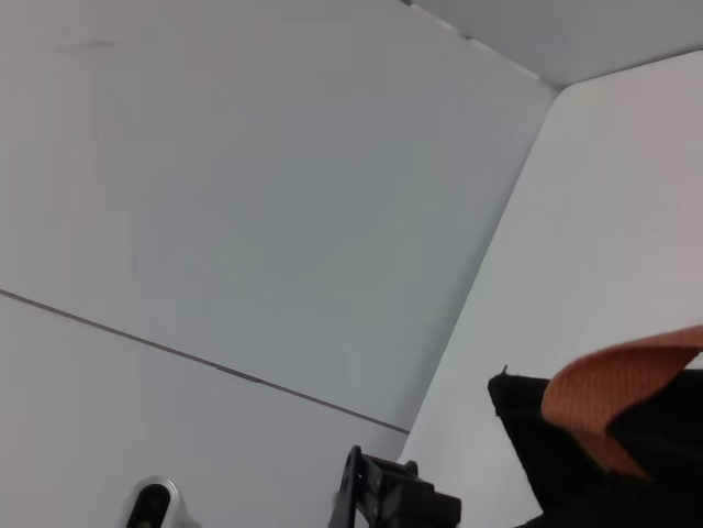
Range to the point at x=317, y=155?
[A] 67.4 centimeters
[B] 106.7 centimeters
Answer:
[A] 67.4 centimeters
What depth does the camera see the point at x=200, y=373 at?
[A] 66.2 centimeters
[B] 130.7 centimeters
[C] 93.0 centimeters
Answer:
[A] 66.2 centimeters
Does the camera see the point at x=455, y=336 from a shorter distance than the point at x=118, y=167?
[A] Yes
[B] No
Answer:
[B] No
